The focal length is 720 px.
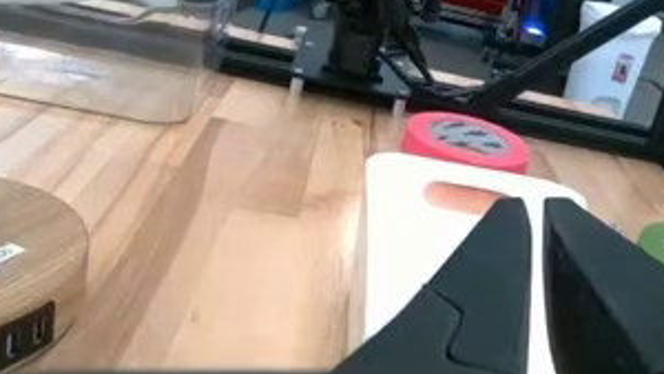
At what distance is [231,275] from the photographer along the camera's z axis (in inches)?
17.72

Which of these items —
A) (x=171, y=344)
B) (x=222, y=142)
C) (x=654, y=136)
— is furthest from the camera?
(x=654, y=136)

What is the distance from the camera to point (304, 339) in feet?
1.338

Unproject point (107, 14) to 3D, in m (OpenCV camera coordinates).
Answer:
(-0.178, -0.142, 0.614)

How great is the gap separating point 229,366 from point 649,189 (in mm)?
503

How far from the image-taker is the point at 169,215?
50.1cm

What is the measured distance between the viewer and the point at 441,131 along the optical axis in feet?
2.138

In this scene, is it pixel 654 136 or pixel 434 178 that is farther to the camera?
pixel 654 136

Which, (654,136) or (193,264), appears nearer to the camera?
(193,264)

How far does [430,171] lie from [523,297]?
0.372m

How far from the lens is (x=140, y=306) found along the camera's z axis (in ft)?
1.352

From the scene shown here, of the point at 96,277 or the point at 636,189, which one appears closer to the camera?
the point at 96,277

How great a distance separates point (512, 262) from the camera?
8.1 cm

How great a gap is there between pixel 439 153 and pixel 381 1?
19.6 cm

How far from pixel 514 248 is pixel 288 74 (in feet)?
2.288

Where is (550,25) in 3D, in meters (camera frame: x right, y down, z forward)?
(1.469, -1.090, 4.622)

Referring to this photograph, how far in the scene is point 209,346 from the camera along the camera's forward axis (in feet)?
1.284

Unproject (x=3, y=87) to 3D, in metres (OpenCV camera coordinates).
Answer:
(-0.259, -0.083, 0.631)

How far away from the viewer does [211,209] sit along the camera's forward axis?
517mm

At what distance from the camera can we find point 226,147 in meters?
0.610

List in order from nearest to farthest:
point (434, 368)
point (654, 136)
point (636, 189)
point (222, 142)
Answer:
point (434, 368) < point (222, 142) < point (636, 189) < point (654, 136)

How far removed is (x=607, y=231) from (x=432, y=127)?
57.7 cm

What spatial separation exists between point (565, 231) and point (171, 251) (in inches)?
15.57
